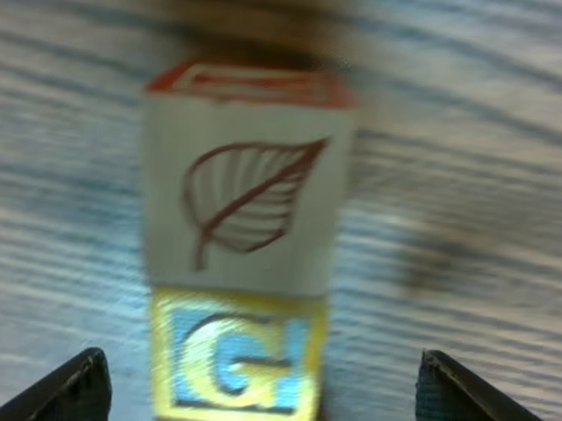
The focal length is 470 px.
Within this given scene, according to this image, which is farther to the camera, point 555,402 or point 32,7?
point 555,402

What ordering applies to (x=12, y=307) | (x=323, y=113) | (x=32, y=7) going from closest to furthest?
(x=323, y=113), (x=32, y=7), (x=12, y=307)

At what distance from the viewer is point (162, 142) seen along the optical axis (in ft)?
0.21

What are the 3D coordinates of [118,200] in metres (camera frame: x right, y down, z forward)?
(-0.036, -0.002, 0.101)

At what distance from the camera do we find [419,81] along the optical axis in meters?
0.09

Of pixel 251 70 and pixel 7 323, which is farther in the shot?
pixel 7 323

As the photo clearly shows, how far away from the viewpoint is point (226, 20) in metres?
0.09

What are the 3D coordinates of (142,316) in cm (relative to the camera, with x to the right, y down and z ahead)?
(-3.4, 2.6, 11.5)

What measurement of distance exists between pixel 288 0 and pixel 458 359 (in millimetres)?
94

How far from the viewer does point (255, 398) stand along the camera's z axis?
0.09 m

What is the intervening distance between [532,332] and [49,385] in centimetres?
10.7

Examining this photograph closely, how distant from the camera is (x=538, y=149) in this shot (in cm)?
9.6

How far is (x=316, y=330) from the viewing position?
7.8 cm

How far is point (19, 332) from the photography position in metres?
0.12

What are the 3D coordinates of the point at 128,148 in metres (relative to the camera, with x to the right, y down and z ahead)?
(-0.032, -0.013, 0.096)

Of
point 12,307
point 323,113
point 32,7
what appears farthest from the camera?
point 12,307

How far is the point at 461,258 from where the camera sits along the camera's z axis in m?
0.11

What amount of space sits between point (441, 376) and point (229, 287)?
0.04 metres

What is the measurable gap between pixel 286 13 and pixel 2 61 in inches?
2.21

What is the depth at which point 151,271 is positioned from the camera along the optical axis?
2.88 inches

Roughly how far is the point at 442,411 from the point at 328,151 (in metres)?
0.05

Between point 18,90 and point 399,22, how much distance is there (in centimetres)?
7.5

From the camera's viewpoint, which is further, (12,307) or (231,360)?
(12,307)
